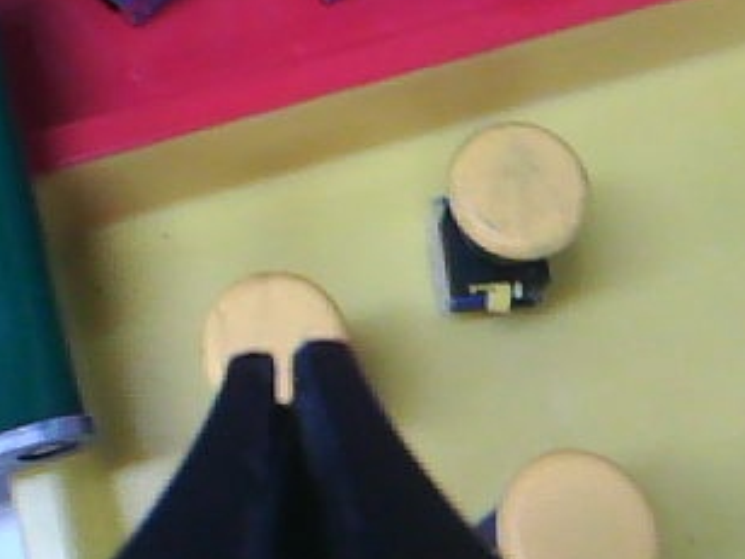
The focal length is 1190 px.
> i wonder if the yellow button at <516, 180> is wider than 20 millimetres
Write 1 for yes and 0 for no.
1
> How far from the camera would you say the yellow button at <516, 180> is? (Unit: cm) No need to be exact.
About 31 centimetres
